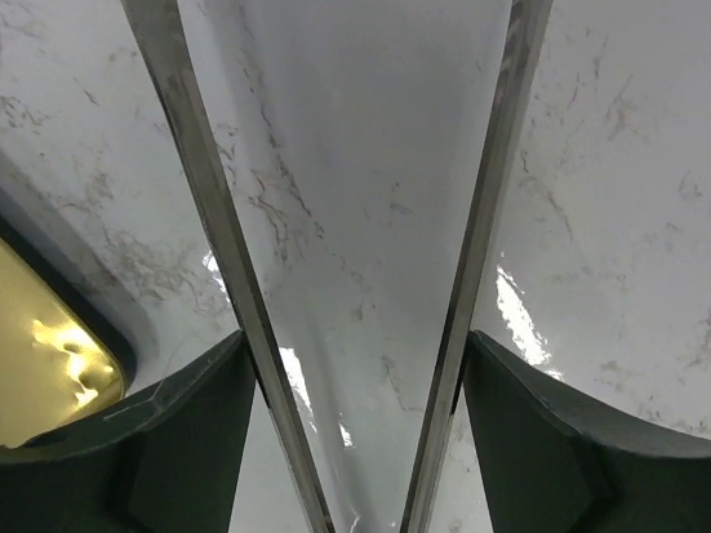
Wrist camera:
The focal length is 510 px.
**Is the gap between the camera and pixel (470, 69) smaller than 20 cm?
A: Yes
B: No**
A: Yes

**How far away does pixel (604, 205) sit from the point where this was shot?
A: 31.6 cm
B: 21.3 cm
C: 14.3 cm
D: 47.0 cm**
C: 14.3 cm

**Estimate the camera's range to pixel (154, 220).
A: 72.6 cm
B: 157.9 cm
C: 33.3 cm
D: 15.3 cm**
D: 15.3 cm

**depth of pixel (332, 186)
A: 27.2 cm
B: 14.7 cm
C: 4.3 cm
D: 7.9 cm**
B: 14.7 cm

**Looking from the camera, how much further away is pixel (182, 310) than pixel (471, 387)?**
2.3 cm.

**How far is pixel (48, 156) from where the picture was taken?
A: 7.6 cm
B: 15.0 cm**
B: 15.0 cm

